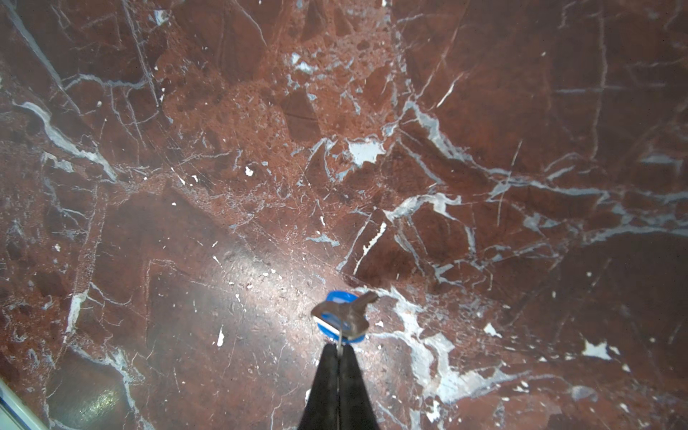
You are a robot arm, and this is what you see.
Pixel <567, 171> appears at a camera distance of 12.4 centimeters.
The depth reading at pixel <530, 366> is 13.2 centimeters.
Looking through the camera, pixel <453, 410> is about 14.2 centimeters away.
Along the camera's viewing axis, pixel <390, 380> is 14.9 centimeters out.
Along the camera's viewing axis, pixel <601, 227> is 12.2 centimeters out.
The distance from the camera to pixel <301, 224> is 15.7 centimeters.
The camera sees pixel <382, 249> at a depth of 14.6 centimeters.
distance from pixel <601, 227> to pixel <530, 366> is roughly 7.7 centimeters
